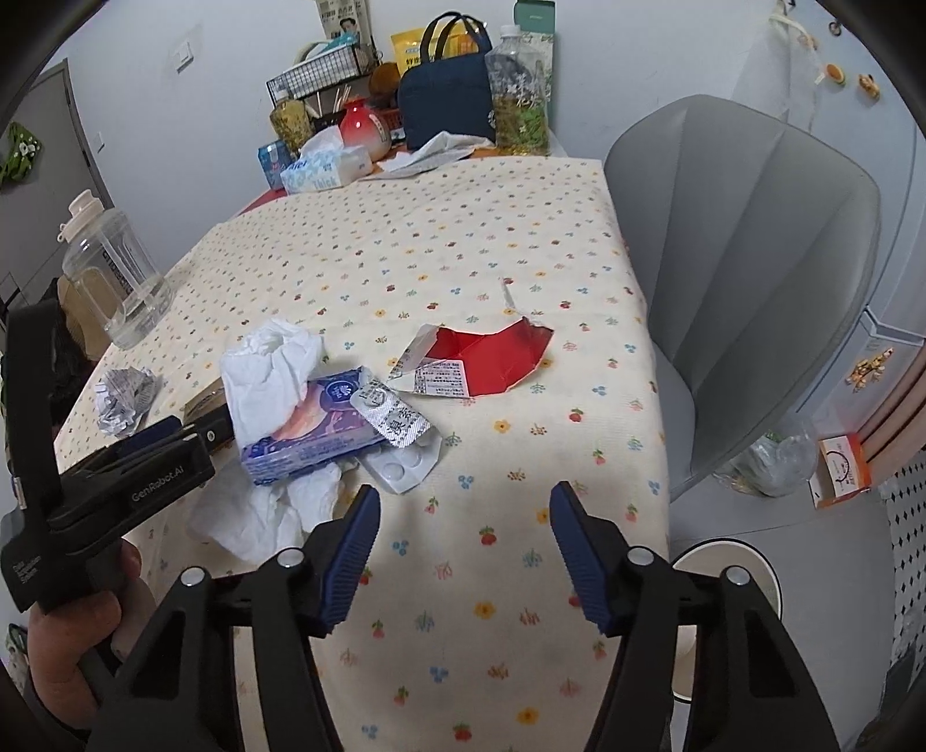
Lengthwise, the torn red carton seen at (445, 361) comes in at around 7.6 centimetres.
Seen from the camera, the torn red carton seen at (445, 361) lies at a depth of 20.2 centimetres.
